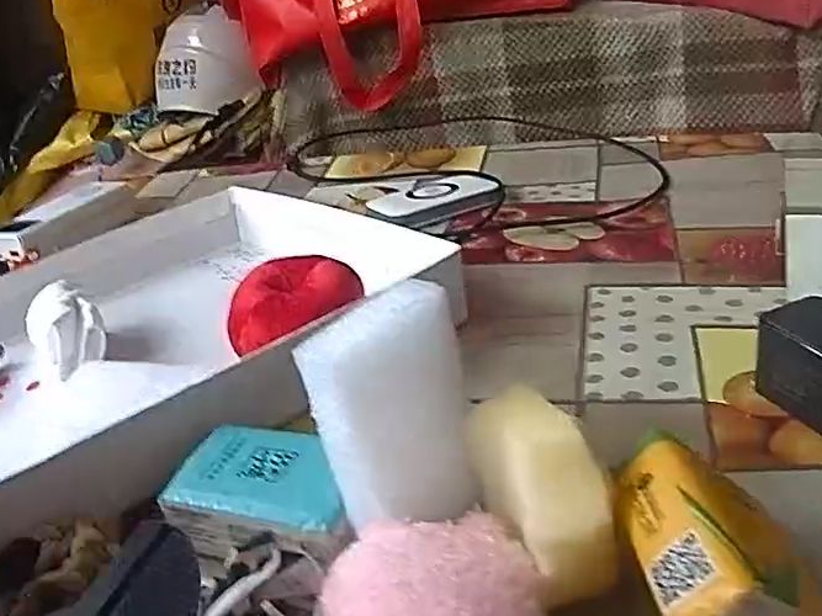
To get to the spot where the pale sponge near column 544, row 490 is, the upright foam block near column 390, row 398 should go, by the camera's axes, 4cm to the right, 2cm down and 2cm back.
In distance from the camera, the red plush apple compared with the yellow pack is farther.
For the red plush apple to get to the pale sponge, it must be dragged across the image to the right.
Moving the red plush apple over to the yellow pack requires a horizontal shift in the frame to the right.
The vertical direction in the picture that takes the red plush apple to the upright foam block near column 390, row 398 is down.
